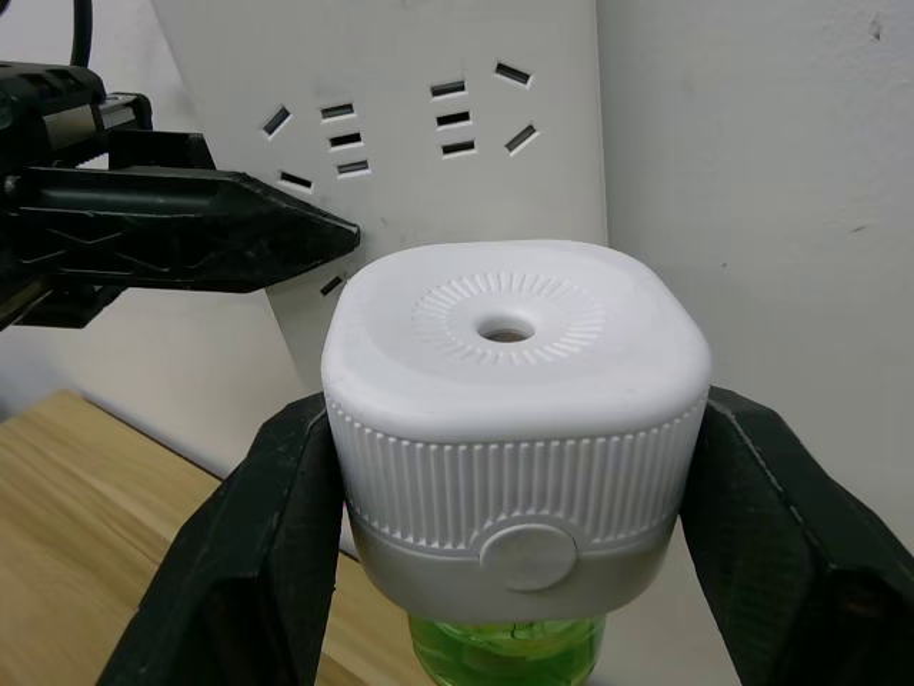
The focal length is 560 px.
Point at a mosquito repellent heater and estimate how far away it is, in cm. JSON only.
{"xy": [514, 415], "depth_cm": 6.8}
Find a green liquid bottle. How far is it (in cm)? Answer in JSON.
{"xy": [507, 650], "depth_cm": 9.4}
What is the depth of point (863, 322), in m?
0.164
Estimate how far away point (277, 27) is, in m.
0.114
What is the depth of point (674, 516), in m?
0.084
